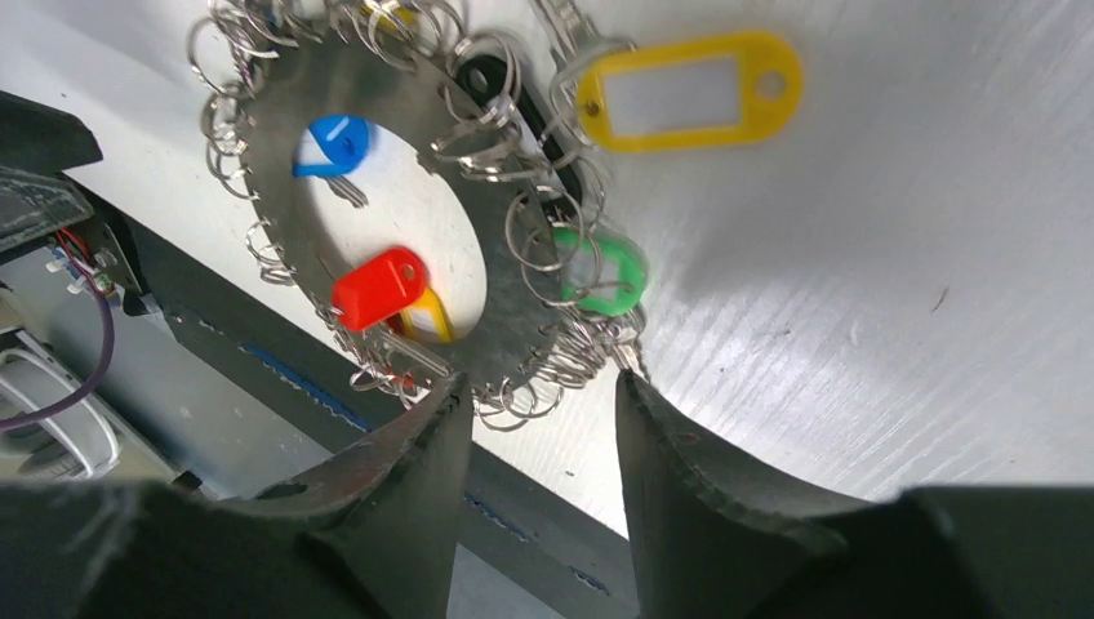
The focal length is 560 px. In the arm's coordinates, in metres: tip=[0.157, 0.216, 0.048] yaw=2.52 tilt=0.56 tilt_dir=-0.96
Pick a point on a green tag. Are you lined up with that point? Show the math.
Green tag: at (613, 299)
Going straight down, the gripper lands at: (590, 322)
Error right in the image ≈ 0.006 m
Error up in the image ≈ 0.010 m
Image right, in the arm's axes = (cos(yaw), sin(yaw)) = (cos(2.52), sin(2.52)) = (-0.813, 0.582)
Image up, in the arm's axes = (-sin(yaw), cos(yaw)) = (-0.582, -0.813)
Move = error right · image right + error up · image up = 0.006 · (-0.813, 0.582) + 0.010 · (-0.582, -0.813) = (-0.011, -0.005) m
Target = tip + move = (0.157, 0.216) + (-0.011, -0.005) = (0.146, 0.211) m
Length of the move = √((-0.011)² + (-0.005)²) = 0.012 m
Lined up (within 0.02 m)? 0.012 < 0.02, so yes
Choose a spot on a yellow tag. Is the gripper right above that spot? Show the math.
Yellow tag: at (701, 93)
Going straight down, the gripper lands at: (590, 322)
Error right in the image ≈ 0.020 m
Error up in the image ≈ 0.070 m
Image right, in the arm's axes = (cos(yaw), sin(yaw)) = (cos(2.52), sin(2.52)) = (-0.813, 0.582)
Image up, in the arm's axes = (-sin(yaw), cos(yaw)) = (-0.582, -0.813)
Move = error right · image right + error up · image up = 0.020 · (-0.813, 0.582) + 0.070 · (-0.582, -0.813) = (-0.057, -0.045) m
Target = tip + move = (0.157, 0.216) + (-0.057, -0.045) = (0.100, 0.171) m
Length of the move = √((-0.057)² + (-0.045)²) = 0.073 m
Lined up (within 0.02 m)? 0.073 ≥ 0.02, so no
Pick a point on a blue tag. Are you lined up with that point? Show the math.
Blue tag: at (332, 148)
Going straight down, the gripper lands at: (590, 322)
Error right in the image ≈ -0.094 m
Error up in the image ≈ 0.036 m
Image right, in the arm's axes = (cos(yaw), sin(yaw)) = (cos(2.52), sin(2.52)) = (-0.813, 0.582)
Image up, in the arm's axes = (-sin(yaw), cos(yaw)) = (-0.582, -0.813)
Move = error right · image right + error up · image up = -0.094 · (-0.813, 0.582) + 0.036 · (-0.582, -0.813) = (0.055, -0.084) m
Target = tip + move = (0.157, 0.216) + (0.055, -0.084) = (0.212, 0.132) m
Length of the move = √(0.055² + (-0.084)²) = 0.100 m
Lined up (within 0.02 m)? 0.100 ≥ 0.02, so no
